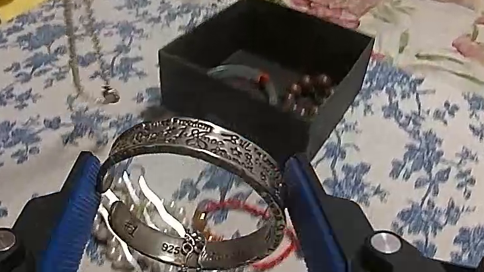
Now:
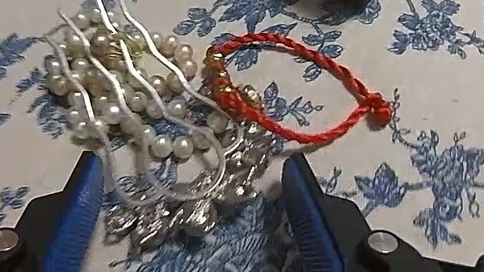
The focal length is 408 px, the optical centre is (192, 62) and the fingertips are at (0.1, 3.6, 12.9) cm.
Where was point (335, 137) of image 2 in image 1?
[275, 263]
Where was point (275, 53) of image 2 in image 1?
[238, 212]
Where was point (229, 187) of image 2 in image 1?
out of view
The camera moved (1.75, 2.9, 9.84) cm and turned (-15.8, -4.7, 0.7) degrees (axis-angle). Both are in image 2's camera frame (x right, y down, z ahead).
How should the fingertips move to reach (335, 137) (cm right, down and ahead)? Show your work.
Match in image 1: (275, 263)
Lens distortion: too large to triangulate
Depth by eye ~ 13.8 cm
Right of the camera ~ 5.1 cm
Down from the camera ~ 2.7 cm
From the fingertips = (right, down, depth) - fingertips = (5.1, 2.7, 13.8) - (0.1, 3.6, 12.9) = (5.0, -0.9, 0.9) cm
Between the fingers? maybe
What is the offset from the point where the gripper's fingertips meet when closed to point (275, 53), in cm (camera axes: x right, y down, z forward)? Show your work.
Match in image 1: (238, 212)
Lens distortion: too large to triangulate
Depth by eye ~ 16.6 cm
Right of the camera = (x - centre x) * depth / focal length = (275 - 192) * 16.6 / 408 = 3.4 cm
Down from the camera = (y - centre y) * depth / focal length = (53 - 62) * 16.6 / 408 = -0.4 cm
From the fingertips = (right, down, depth) - fingertips = (3.4, -0.4, 16.6) - (0.1, 3.6, 12.9) = (3.3, -4.0, 3.7) cm
Between the fingers? no
